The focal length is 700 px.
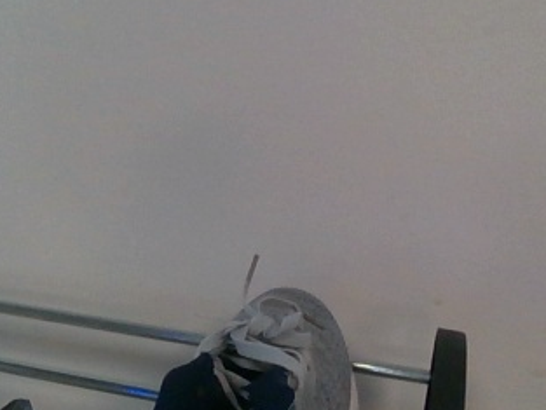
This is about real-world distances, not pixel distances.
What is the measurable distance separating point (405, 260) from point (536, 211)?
0.299 ft

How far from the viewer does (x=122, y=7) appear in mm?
444

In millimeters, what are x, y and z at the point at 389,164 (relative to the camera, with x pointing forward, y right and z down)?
(453, 75, -25)

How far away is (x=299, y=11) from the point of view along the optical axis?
42.3cm

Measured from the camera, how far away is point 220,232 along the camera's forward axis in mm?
504

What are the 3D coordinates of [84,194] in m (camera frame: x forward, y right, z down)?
(0.514, -0.139, -0.007)

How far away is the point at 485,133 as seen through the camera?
0.431 meters

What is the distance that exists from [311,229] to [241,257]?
5.9cm

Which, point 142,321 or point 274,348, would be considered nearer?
point 274,348

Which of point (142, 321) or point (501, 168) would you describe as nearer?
point (501, 168)

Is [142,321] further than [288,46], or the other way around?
[142,321]

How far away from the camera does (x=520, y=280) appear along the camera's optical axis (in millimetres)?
470

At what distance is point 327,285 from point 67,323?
0.696 feet

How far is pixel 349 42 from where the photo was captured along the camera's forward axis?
424mm

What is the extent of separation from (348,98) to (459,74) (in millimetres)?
68

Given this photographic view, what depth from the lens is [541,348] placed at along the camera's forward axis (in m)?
0.491

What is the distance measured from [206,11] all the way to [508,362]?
1.058ft

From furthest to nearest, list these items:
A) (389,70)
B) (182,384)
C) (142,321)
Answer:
(142,321), (389,70), (182,384)

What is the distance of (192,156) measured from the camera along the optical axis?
1.577ft

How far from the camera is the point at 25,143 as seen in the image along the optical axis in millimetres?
506

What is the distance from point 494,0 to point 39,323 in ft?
1.406

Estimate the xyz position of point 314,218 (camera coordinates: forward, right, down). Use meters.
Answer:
(0.482, 0.029, 0.010)

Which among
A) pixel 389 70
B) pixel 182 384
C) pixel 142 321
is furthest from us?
pixel 142 321
